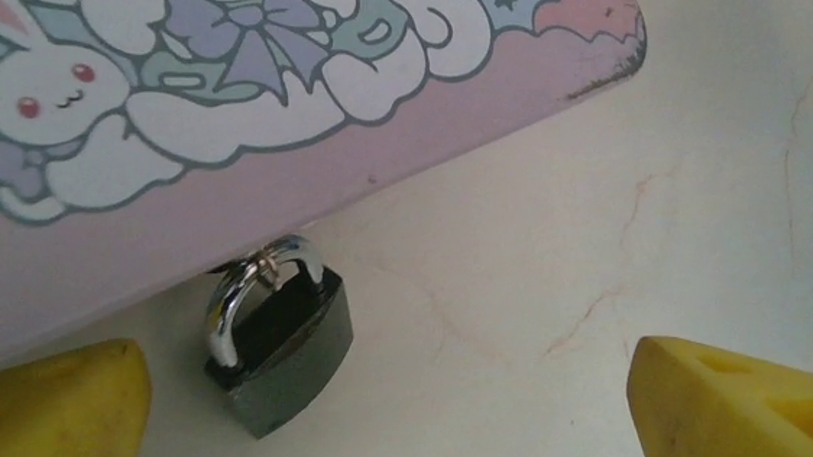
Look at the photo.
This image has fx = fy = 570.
> Follow the gripper's pointing line: does it get within 2 inches of the padlock @ (284, 346)? True or false?
true
> How far do you have to raise or lower the gripper, in its own frame, to point straight at the light-blue tin @ (277, 28)? No need to be exact.
up 2 inches
> Do you need to move left to be aligned with the light-blue tin @ (277, 28)? True or false?
true
> Teleop check — nudging the hand 0.4 inches forward, would it still be short of the padlock @ (284, 346)? True or false?
true
